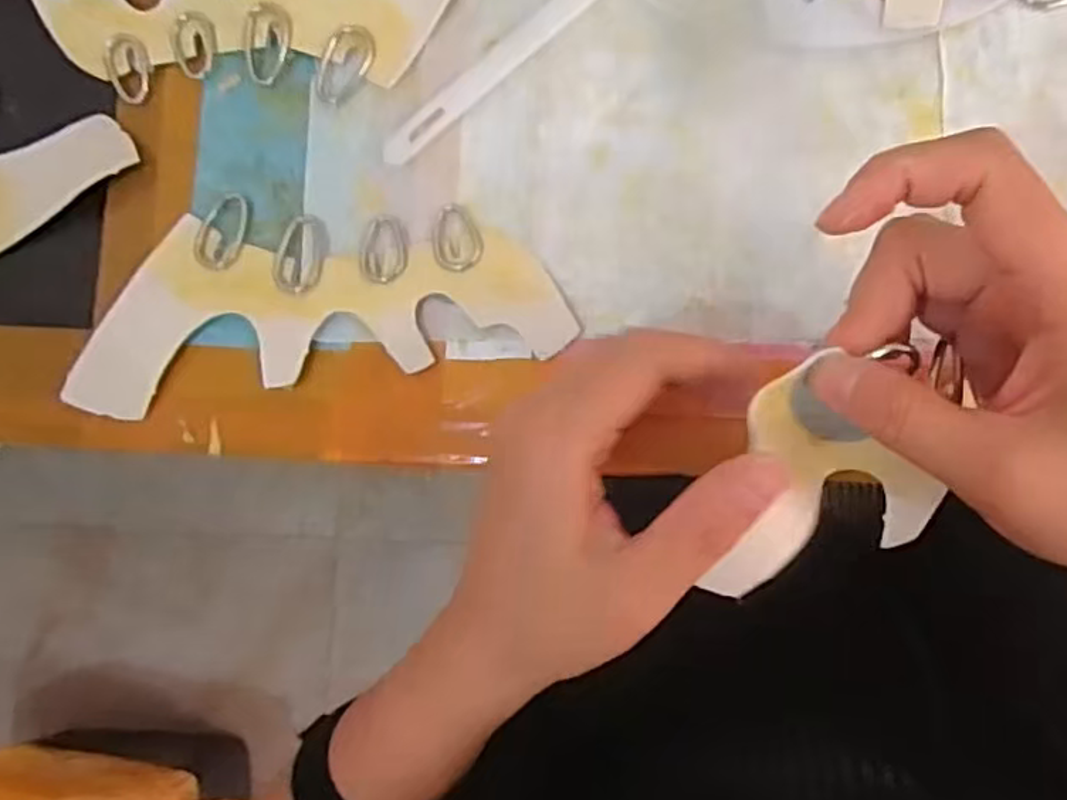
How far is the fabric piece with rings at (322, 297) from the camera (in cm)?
34.9
